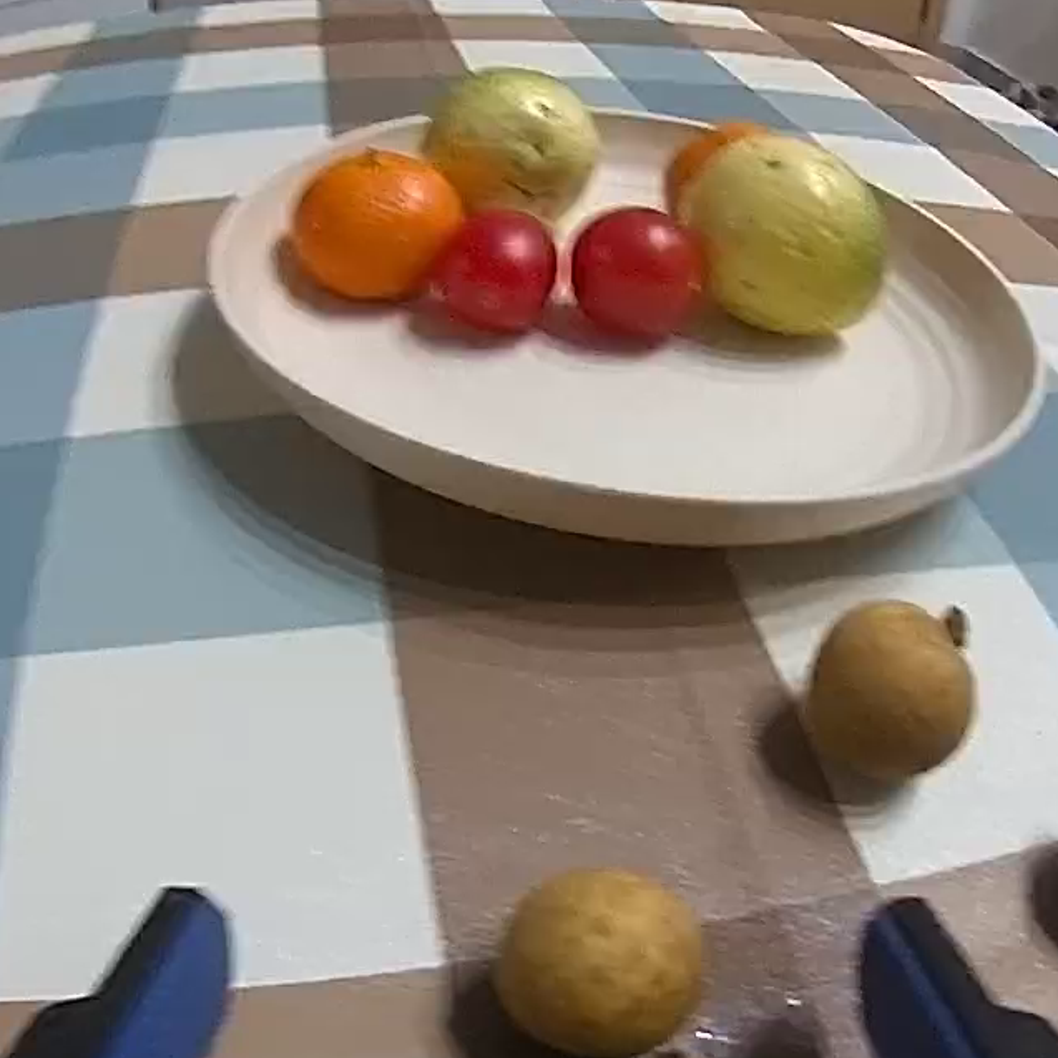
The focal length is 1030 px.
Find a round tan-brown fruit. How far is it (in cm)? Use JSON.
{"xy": [598, 964], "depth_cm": 11.0}
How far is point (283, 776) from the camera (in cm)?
15.4
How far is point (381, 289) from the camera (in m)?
0.24
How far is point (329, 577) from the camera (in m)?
0.18
